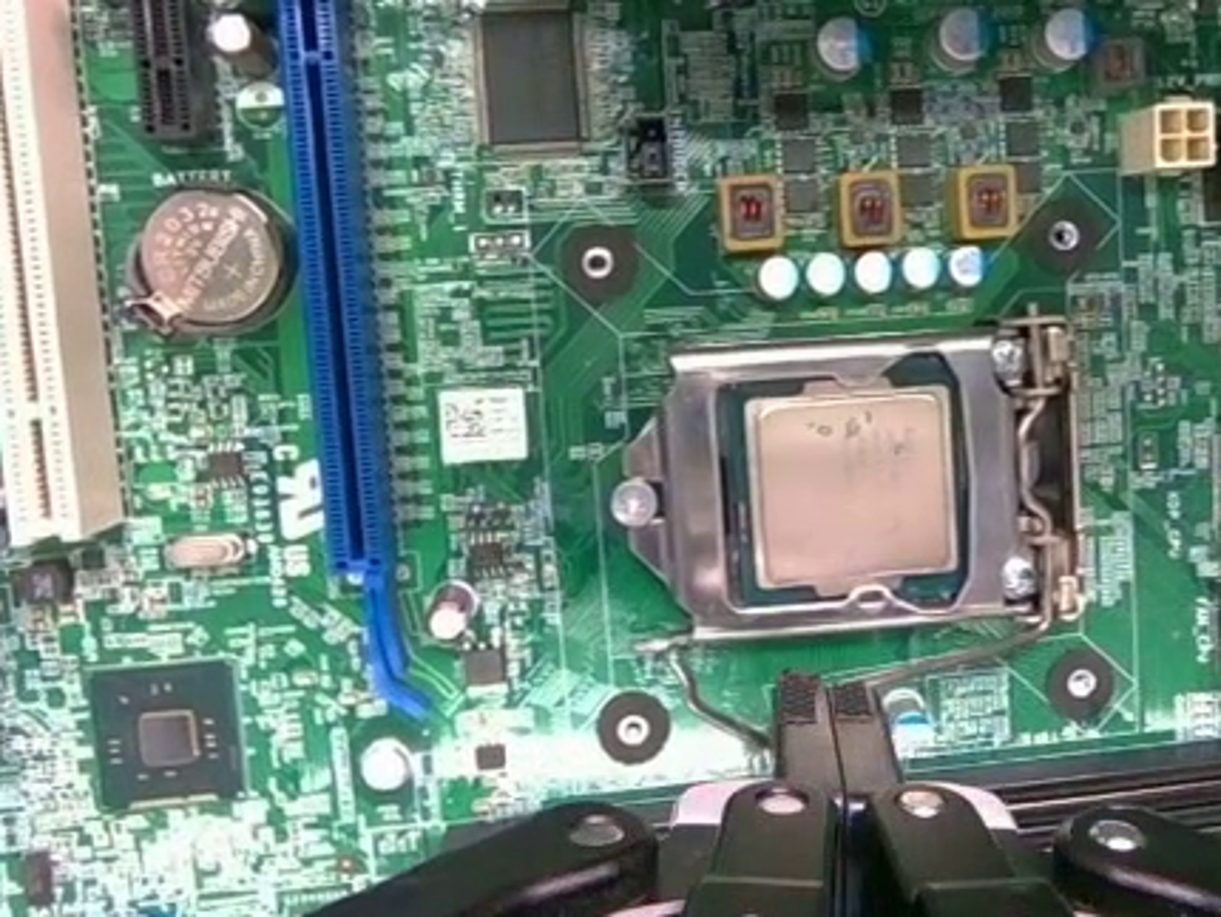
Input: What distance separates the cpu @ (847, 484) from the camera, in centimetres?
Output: 17.7
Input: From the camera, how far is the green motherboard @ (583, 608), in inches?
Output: 7.1
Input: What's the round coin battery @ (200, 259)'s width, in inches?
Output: 0.9
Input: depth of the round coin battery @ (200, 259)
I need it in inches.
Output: 6.5
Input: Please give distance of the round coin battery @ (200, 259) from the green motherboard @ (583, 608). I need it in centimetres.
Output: 7.8
